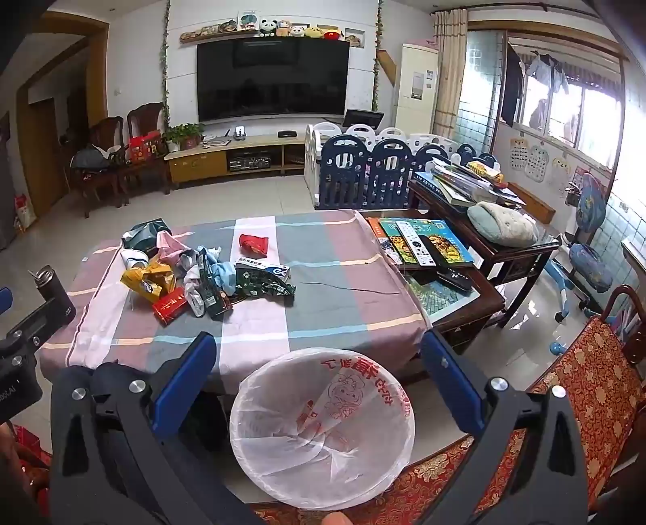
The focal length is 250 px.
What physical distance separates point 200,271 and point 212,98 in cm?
257.4

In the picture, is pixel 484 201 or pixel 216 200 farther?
pixel 216 200

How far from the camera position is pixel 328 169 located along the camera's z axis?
1716 millimetres

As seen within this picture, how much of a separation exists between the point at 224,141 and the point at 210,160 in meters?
0.254

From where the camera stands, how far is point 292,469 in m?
0.321

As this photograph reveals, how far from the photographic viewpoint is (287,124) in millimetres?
2521

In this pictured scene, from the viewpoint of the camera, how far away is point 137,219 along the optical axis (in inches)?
70.29

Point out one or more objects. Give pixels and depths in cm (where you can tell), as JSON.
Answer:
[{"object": "red patterned chair", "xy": [586, 388]}, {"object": "white bag", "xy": [323, 428], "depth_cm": 45.8}]

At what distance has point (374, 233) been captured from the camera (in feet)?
2.392

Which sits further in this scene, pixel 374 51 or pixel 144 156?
pixel 374 51

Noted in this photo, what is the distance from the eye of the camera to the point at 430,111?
224.5 cm

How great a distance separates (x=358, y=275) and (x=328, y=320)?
0.516 feet

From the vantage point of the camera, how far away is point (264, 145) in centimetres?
224.2

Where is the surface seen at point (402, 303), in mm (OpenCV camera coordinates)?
(183, 93, 525)

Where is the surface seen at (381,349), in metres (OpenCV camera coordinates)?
(0.121, 0.172, 0.456)

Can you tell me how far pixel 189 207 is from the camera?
195.6cm

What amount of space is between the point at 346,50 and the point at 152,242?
9.263 ft

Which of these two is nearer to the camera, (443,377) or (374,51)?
(443,377)
